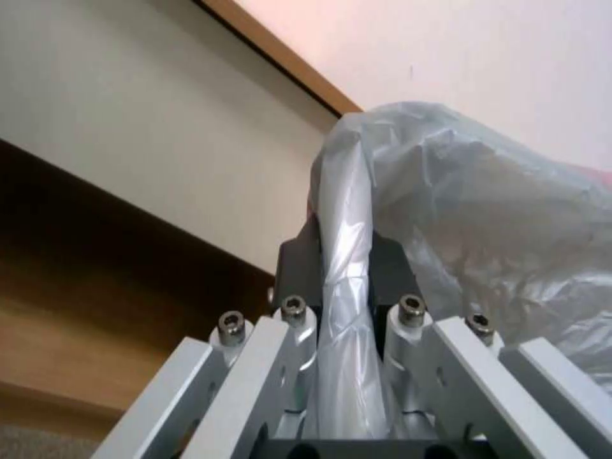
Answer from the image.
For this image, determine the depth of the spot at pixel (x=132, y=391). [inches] 15.9 in
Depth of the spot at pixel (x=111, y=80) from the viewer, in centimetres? 24.4 cm
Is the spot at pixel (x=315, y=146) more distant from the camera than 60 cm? nope
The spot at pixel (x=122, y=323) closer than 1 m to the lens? yep
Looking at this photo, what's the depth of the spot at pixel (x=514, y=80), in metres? 0.672 m
